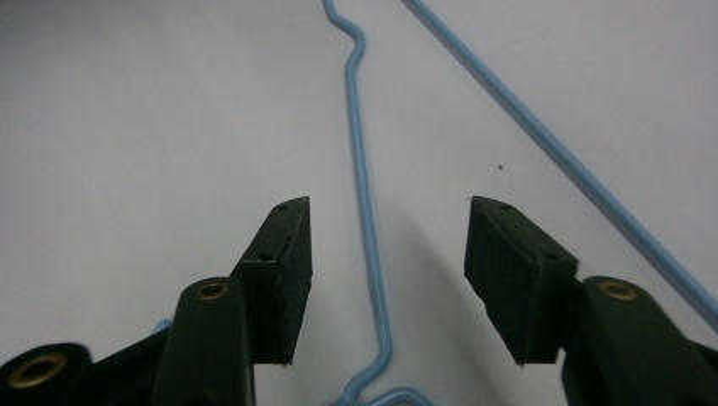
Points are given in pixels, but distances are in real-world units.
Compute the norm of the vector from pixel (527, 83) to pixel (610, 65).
Around 1.5 inches.
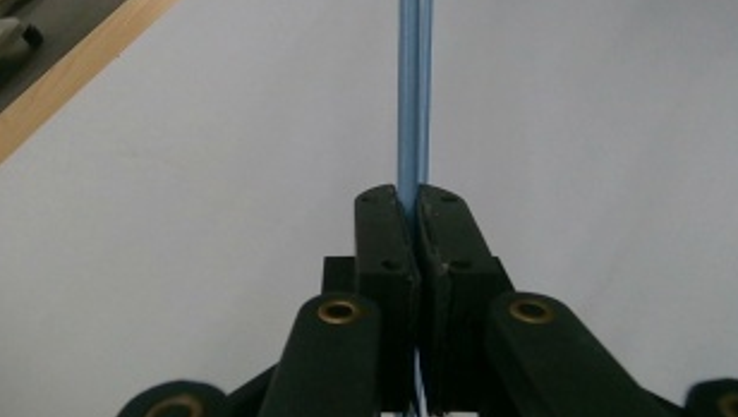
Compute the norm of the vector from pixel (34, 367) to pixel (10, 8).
Around 76.3 inches.
